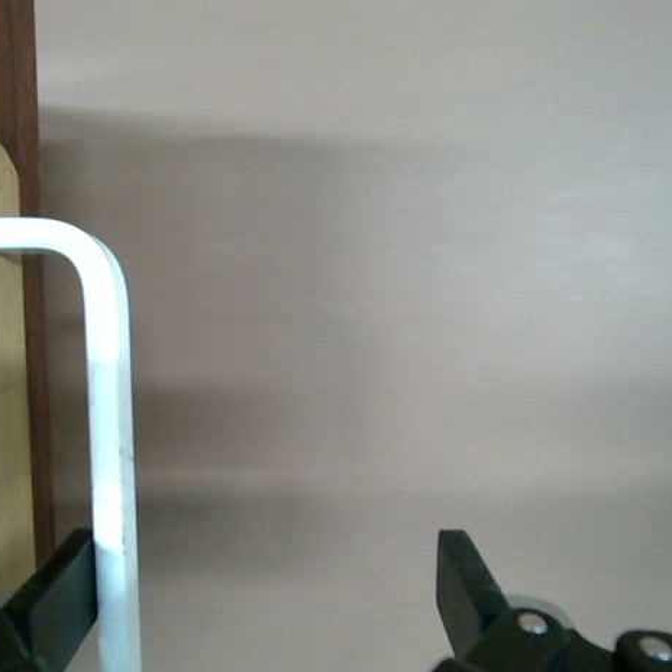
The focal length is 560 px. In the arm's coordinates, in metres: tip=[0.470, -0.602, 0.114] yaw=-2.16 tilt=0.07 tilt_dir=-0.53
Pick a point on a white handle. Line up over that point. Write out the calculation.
White handle: at (112, 436)
Where the gripper would land: (290, 471)
Gap right in the picture ≈ -0.035 m
Gap up in the picture ≈ 0.044 m
Picture right, in the arm's axes = (cos(yaw), sin(yaw)) = (cos(-2.16), sin(-2.16)) = (-0.556, -0.831)
Picture up, in the arm's axes = (-sin(yaw), cos(yaw)) = (0.831, -0.556)
Move = gap right × picture right + gap up × picture up = -0.035 × (-0.556, -0.831) + 0.044 × (0.831, -0.556) = (0.056, 0.005) m
Target = tip + move = (0.470, -0.602) + (0.056, 0.005) = (0.526, -0.597) m
Distance to move = √(0.056² + 0.005²) = 0.056 m
Lined up to begin with (within 0.02 m)? 0.056 ≥ 0.02, so no
